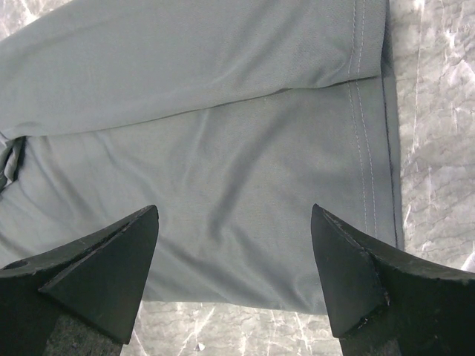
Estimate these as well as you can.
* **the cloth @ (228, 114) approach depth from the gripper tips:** 11 centimetres
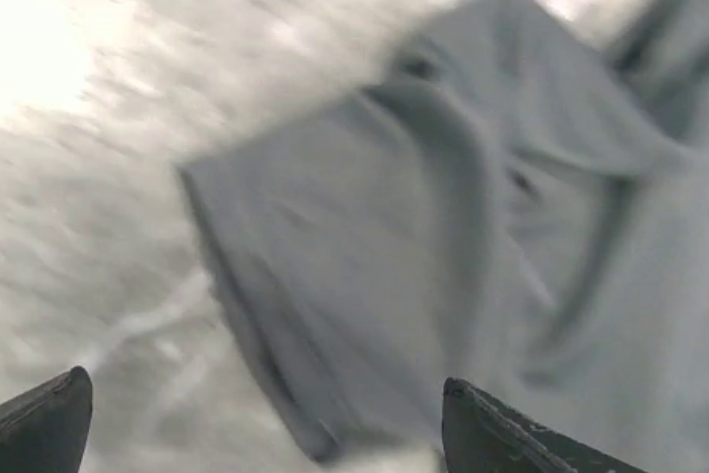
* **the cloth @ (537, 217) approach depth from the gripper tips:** 11 centimetres
